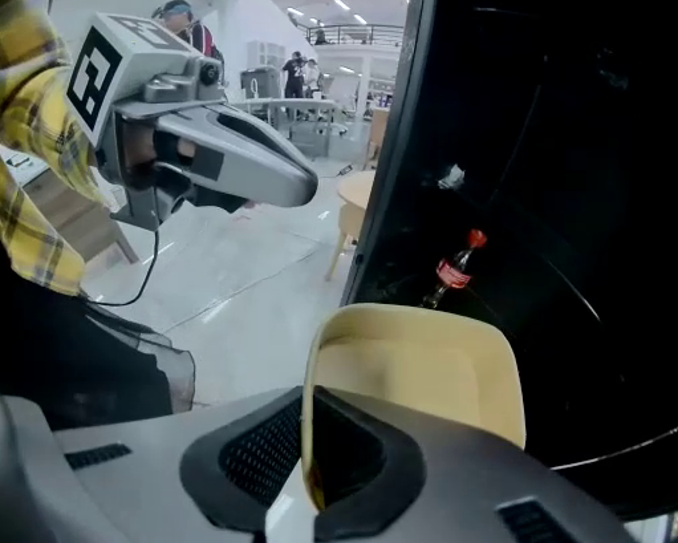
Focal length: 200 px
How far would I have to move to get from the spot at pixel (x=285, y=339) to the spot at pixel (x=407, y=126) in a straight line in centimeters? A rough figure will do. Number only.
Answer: 70
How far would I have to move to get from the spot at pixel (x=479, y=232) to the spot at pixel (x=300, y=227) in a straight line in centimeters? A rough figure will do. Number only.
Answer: 105
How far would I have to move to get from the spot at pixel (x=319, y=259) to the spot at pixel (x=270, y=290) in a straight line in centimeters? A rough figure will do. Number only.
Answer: 31
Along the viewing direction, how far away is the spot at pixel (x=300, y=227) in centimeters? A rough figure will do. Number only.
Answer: 121
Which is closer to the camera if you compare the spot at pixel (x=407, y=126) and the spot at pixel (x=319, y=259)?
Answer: spot at pixel (x=407, y=126)
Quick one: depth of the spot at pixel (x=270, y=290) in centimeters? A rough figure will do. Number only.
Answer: 84
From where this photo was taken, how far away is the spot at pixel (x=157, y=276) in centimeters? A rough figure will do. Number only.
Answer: 76
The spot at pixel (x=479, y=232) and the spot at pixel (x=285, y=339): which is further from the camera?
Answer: spot at pixel (x=285, y=339)
